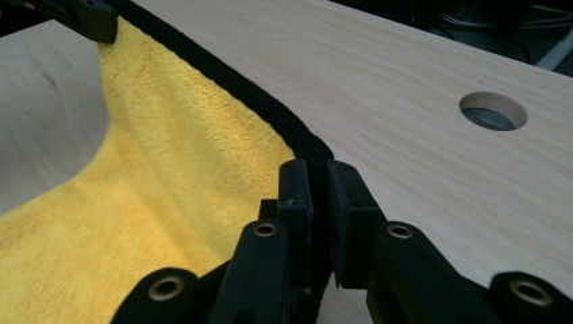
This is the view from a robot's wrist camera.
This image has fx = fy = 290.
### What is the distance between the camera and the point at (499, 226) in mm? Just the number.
179

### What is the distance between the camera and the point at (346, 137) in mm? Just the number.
237

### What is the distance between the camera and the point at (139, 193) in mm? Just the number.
212

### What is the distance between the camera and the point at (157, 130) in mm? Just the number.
183

